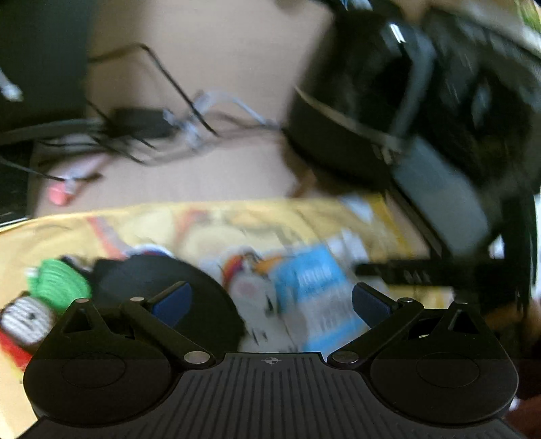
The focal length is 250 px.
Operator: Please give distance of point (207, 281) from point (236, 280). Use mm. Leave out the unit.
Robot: 48
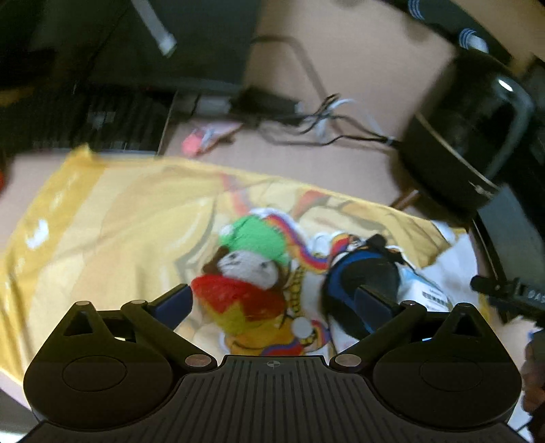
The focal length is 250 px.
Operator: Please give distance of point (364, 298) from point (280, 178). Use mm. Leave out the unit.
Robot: 258
